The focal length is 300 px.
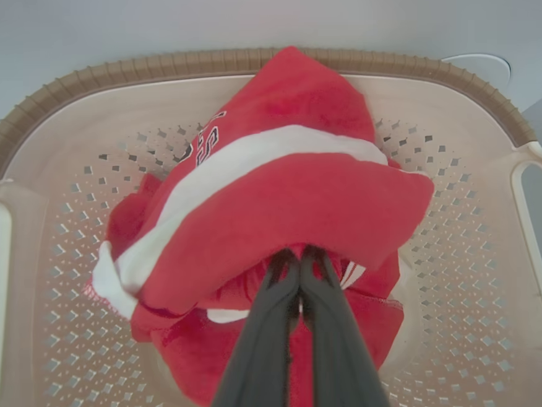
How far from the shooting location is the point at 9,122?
0.173m

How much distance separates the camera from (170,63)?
0.597 ft

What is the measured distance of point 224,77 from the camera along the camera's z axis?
0.626ft

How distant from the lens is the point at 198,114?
20.5 centimetres

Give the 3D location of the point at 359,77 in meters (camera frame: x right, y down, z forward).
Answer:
(0.057, -0.079, 0.187)

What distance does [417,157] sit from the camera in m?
0.195

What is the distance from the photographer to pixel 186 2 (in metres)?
0.158

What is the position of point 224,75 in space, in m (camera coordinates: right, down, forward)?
(-0.027, -0.079, 0.190)

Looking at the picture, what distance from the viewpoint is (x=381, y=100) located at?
0.614 feet

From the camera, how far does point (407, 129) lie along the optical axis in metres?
0.190

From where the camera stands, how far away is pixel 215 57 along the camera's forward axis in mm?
184

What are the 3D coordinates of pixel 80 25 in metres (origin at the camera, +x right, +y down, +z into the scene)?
(-0.098, -0.092, 0.164)
